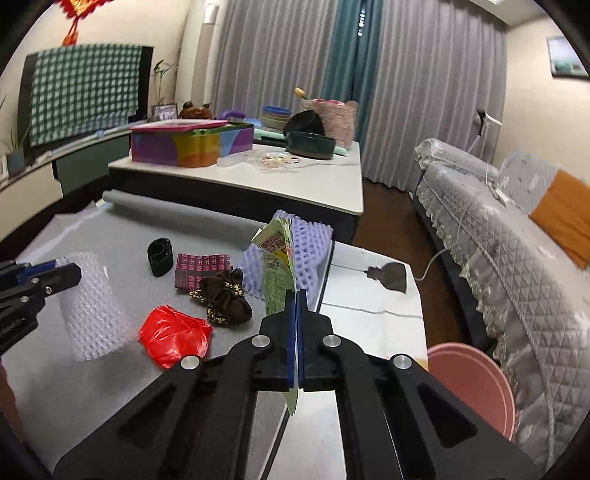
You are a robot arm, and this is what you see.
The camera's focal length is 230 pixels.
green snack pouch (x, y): (x=278, y=266)
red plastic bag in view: Y
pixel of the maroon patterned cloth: (x=197, y=268)
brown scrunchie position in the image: (x=223, y=295)
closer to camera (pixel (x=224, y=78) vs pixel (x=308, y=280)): pixel (x=308, y=280)
